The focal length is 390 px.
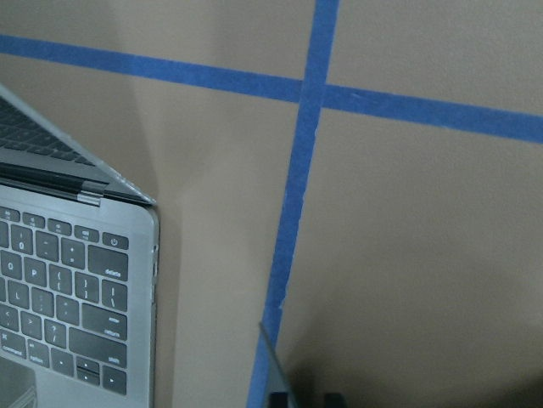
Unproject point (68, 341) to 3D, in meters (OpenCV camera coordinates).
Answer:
(-0.124, 0.085, 0.238)

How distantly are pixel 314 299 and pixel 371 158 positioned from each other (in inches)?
2.90

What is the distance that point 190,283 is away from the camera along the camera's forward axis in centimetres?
21.2

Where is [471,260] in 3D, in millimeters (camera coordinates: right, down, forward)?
(84, 24, 165)

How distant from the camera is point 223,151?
0.190m

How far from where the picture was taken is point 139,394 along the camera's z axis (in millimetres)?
231

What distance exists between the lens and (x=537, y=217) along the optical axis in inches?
6.07

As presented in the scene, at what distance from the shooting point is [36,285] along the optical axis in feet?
0.778

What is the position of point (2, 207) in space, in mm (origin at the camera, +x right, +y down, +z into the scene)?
(-161, 3, 233)

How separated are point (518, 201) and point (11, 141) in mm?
264

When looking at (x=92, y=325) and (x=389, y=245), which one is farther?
(x=92, y=325)

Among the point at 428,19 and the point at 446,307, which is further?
the point at 446,307

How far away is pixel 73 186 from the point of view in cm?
21.7

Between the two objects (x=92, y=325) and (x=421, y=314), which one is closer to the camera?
(x=421, y=314)

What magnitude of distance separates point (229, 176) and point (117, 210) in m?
0.065

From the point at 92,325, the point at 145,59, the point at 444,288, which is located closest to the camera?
the point at 444,288

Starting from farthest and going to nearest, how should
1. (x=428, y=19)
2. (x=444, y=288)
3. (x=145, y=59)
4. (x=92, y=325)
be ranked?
(x=92, y=325), (x=145, y=59), (x=444, y=288), (x=428, y=19)

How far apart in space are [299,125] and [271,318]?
0.322 feet

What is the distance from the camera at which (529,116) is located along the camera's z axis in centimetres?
14.8

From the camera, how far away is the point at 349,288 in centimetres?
18.5

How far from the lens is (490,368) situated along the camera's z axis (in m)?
0.172

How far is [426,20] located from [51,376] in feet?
0.946

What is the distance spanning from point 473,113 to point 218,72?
0.363 feet
